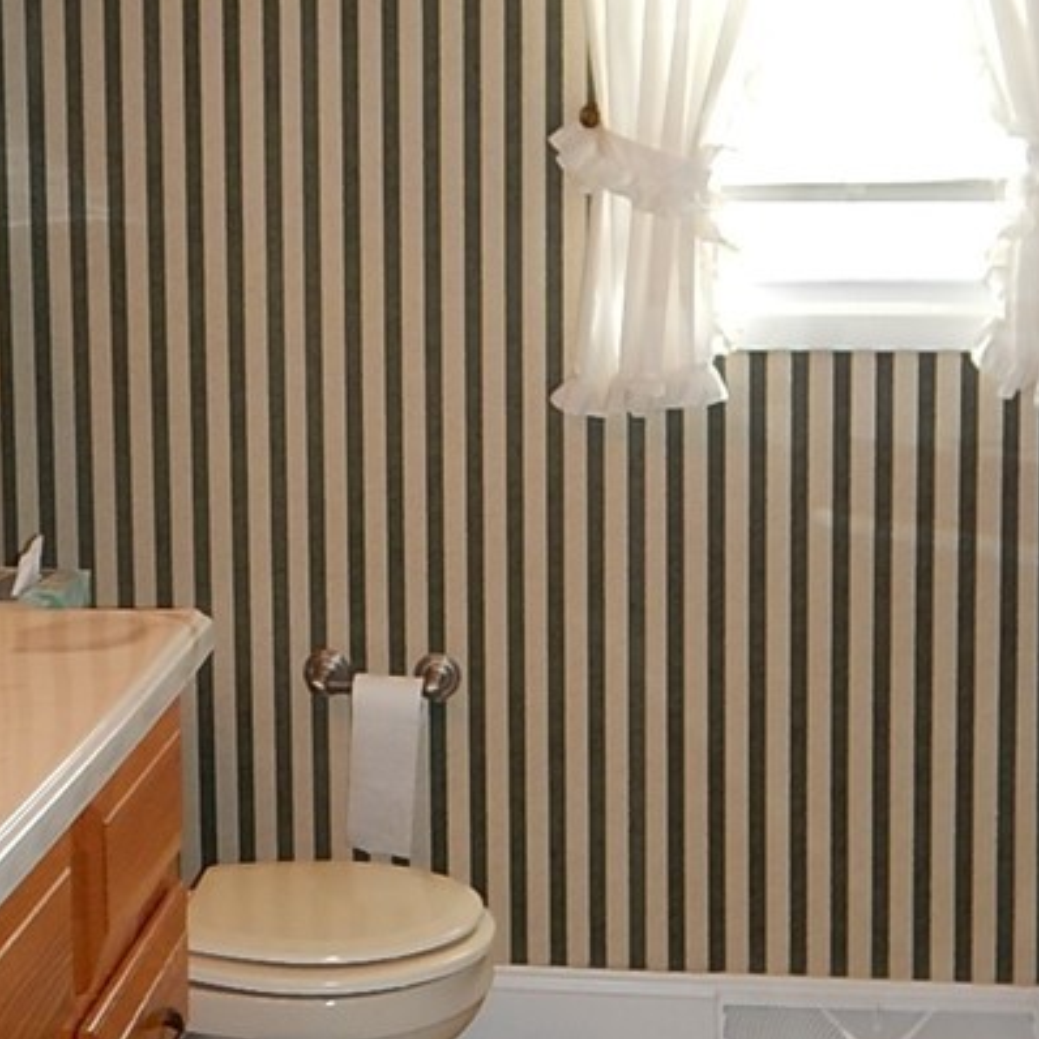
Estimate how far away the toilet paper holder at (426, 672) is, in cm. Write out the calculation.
Edges: (302, 673), (464, 679)
True size ≈ 24.1 cm
Size in pixels = √((464 − 302)² + (679 − 673)²) = 162 px
Focal length ≈ 1850 px
Depth = focal length × true size ÷ size in pixels = 1850 × 24.1 ÷ 162 = 275.2 cm
